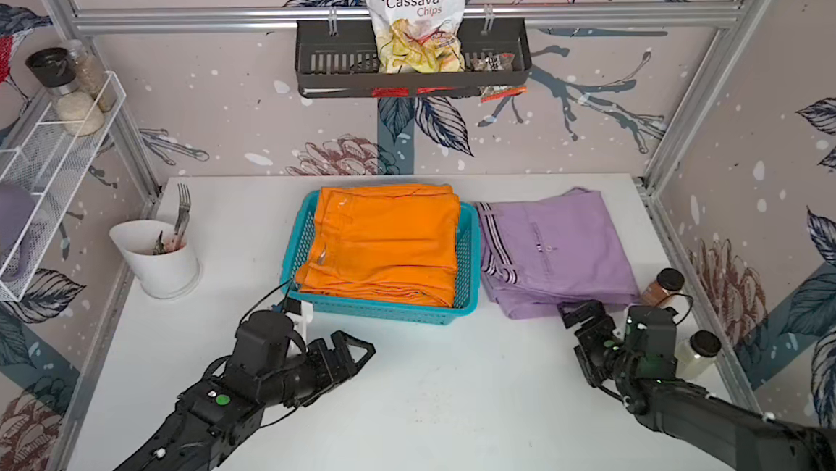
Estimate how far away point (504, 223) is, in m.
1.140
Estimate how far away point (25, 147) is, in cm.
79.8
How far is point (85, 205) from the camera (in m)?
1.022
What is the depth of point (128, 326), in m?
1.015
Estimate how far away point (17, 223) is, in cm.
68.1
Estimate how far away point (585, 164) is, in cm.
125.8
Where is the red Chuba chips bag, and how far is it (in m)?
(419, 17), 0.851 m
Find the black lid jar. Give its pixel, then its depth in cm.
(57, 77), 79.5 cm
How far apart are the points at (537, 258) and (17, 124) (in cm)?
94.5
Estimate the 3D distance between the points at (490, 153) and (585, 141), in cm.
22.2
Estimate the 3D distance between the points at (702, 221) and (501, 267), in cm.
45.5
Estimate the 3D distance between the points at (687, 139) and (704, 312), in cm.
37.3
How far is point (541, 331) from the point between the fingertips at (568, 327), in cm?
7.8
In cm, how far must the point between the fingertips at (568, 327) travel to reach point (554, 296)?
10.7
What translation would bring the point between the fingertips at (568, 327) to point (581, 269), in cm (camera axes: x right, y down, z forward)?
6.7, -9.2, 11.3
